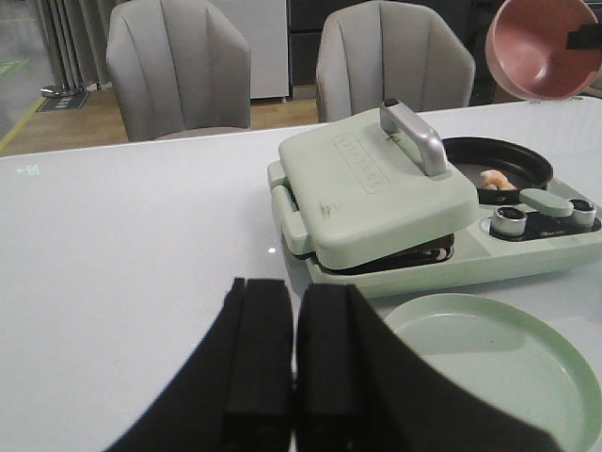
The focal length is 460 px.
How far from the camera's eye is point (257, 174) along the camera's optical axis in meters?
0.764

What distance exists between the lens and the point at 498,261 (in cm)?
46.6

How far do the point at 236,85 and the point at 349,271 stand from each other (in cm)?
135.8

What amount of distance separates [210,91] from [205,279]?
1.308 meters

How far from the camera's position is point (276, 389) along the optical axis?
0.076 meters

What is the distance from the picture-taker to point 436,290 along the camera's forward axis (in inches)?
19.07

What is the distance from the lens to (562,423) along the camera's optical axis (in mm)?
361

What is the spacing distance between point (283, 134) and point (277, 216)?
1.364 ft

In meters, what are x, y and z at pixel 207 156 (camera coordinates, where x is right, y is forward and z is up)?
(-0.170, 0.831, 0.087)

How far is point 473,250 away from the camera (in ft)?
1.549

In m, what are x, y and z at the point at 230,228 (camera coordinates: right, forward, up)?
(-0.096, 0.624, -0.032)

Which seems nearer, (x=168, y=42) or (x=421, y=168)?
(x=421, y=168)

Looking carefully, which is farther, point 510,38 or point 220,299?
point 510,38

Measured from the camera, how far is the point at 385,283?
1.480 ft

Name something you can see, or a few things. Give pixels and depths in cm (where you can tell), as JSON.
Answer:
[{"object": "pale green plate", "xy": [489, 363], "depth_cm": 41.5}, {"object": "pale green breakfast maker", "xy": [423, 220], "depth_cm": 42.5}, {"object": "green knob", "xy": [538, 200], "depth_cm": 48.1}, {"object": "round black pan", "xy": [499, 164]}, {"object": "white table", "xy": [123, 244], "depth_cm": 59.6}, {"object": "pink bowl", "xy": [546, 47], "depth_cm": 56.7}]

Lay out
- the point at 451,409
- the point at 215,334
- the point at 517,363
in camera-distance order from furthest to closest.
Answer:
the point at 517,363, the point at 215,334, the point at 451,409

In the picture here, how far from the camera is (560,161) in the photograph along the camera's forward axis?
78.4 cm
